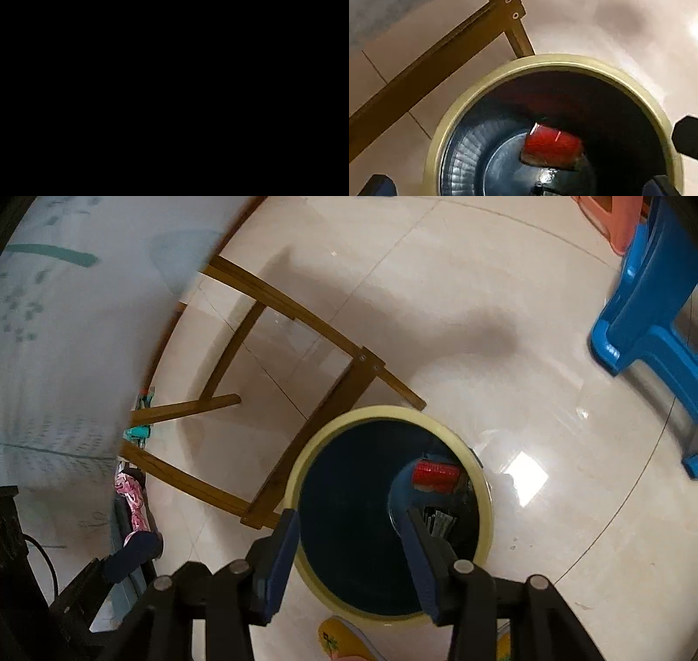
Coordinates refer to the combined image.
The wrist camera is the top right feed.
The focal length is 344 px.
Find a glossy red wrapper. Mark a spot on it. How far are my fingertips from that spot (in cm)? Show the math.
Where the fingertips would meet: pixel (514, 178), depth ≈ 13.1 cm
Glossy red wrapper: pixel (552, 144), depth ≈ 47.7 cm
Forward = object depth - fingertip depth = 47.7 - 13.1 = 34.6 cm
Right of the fingertips ≈ 5.3 cm
Down from the fingertips ≈ 4.5 cm
Total distance = √(forward² + right² + down²) = √(34.6² + 5.3² + 4.5²) = 35.3 cm
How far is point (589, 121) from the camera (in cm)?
42.6
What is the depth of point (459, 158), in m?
0.357
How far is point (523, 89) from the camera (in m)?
0.368
